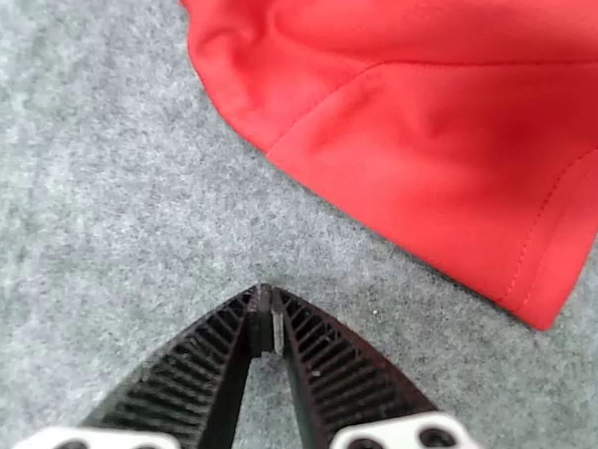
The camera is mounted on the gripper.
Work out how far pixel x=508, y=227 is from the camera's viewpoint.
Pixel x=508, y=227 sits about 0.132 m away.
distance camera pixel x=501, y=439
About 0.133 m from the camera.
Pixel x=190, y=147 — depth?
It's about 0.135 m away.
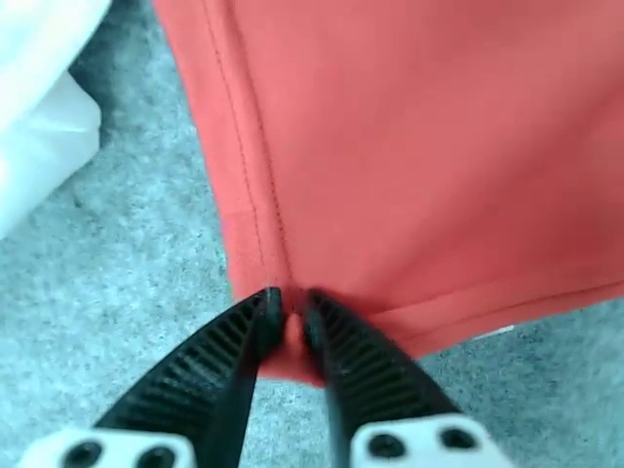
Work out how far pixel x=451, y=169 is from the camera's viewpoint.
Pixel x=451, y=169 sits about 0.128 m away.
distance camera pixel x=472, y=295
About 0.136 m from the camera.
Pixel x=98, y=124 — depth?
It's about 0.132 m away.
